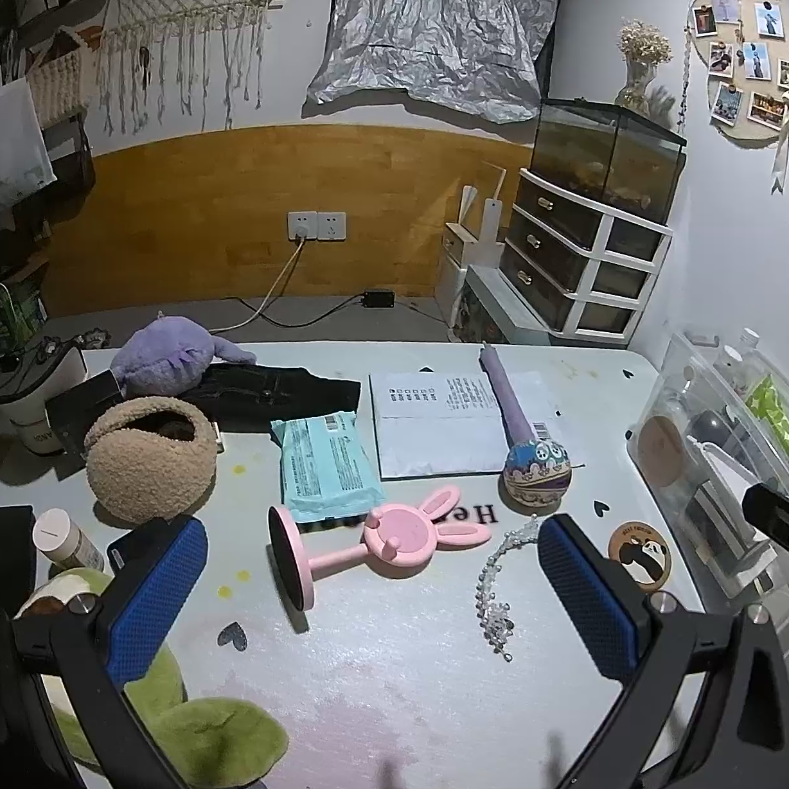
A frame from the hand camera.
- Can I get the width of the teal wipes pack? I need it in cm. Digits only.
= 9.5
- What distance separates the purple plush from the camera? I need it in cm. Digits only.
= 42.0
